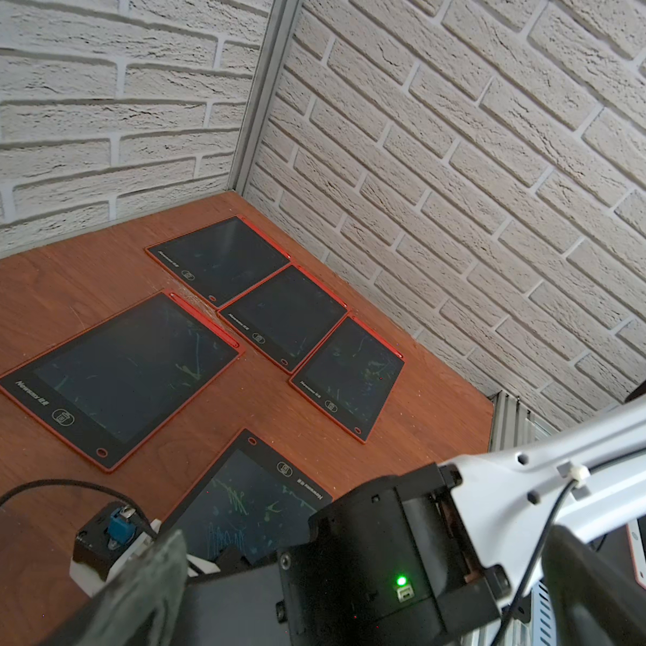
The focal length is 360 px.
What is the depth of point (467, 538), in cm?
17.5
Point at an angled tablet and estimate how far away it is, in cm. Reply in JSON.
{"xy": [223, 257], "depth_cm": 61.9}
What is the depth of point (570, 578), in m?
0.082
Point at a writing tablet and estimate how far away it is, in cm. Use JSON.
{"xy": [101, 388], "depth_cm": 39.9}
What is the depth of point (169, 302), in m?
0.512
